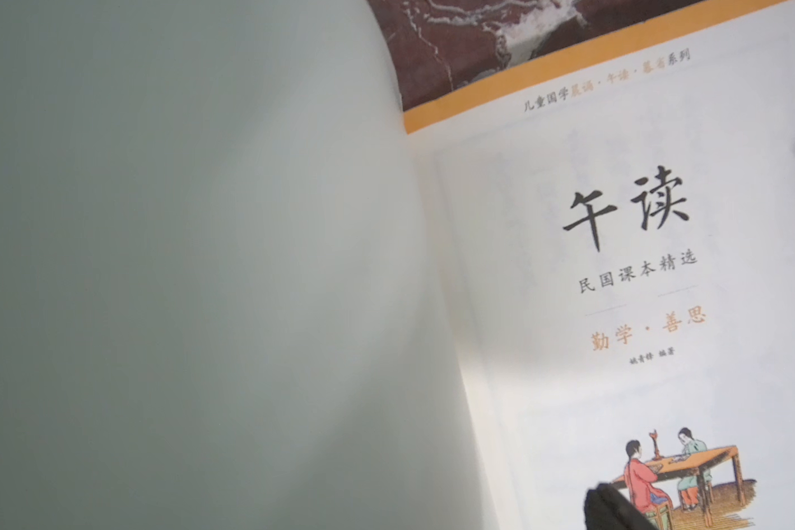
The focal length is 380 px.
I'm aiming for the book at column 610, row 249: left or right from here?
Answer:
Right
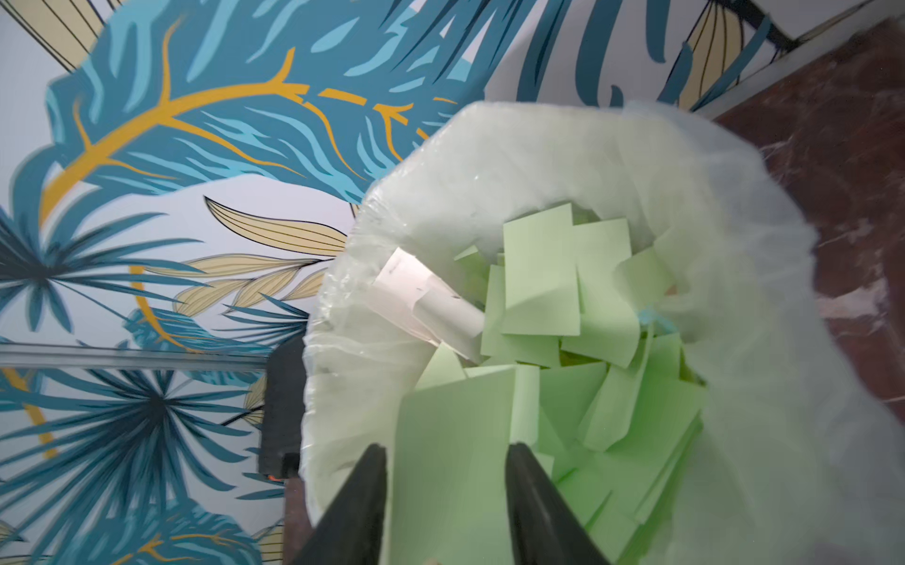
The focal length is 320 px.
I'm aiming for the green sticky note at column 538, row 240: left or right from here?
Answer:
Right
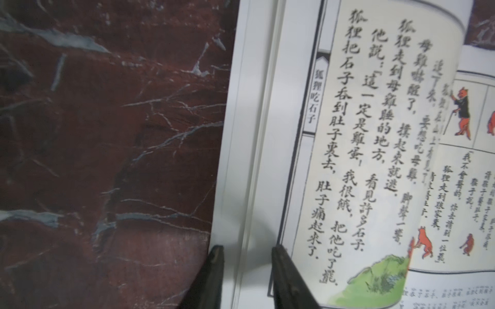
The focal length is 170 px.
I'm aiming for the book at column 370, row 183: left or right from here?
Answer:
Right
